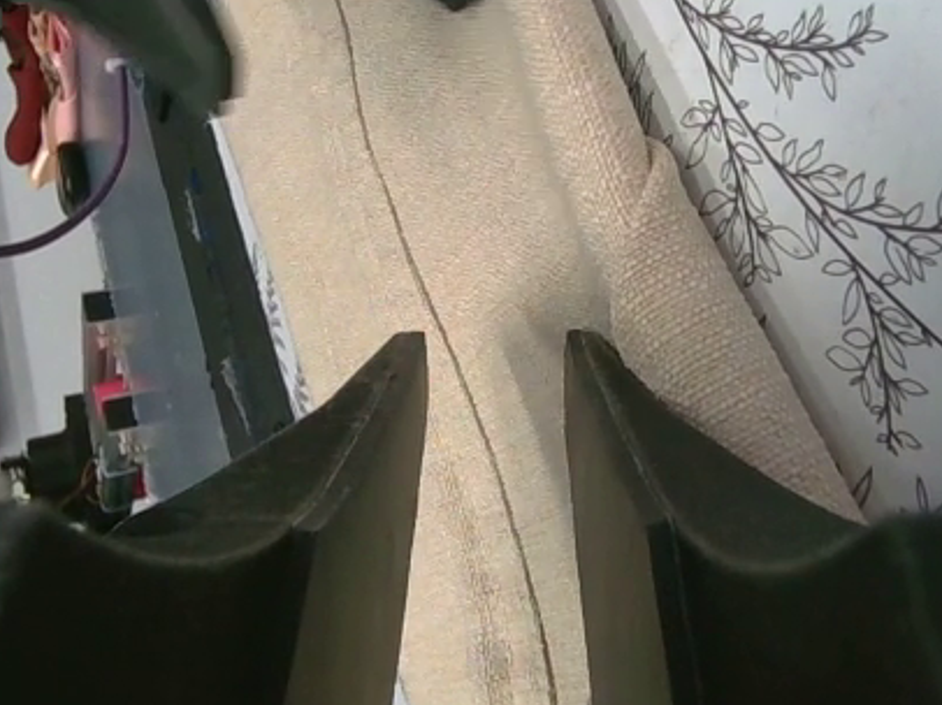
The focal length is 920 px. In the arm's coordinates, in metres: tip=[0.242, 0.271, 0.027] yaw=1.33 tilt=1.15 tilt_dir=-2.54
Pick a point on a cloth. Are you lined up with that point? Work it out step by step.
Cloth: pixel (453, 172)
Going straight down, the gripper lands at: (548, 341)
Gap right in the image ≈ -0.032 m
Gap up in the image ≈ 0.025 m
Image right, in the arm's axes = (cos(yaw), sin(yaw)) = (cos(1.33), sin(1.33)) = (0.238, 0.971)
Image up, in the arm's axes = (-sin(yaw), cos(yaw)) = (-0.971, 0.238)
Move = gap right × image right + gap up × image up = -0.032 × (0.238, 0.971) + 0.025 × (-0.971, 0.238) = (-0.032, -0.025) m
Goal = tip + move = (0.242, 0.271) + (-0.032, -0.025) = (0.210, 0.246) m
Distance to move = √((-0.032)² + (-0.025)²) = 0.041 m
Lined up (within 0.02 m)? 0.041 ≥ 0.02, so no
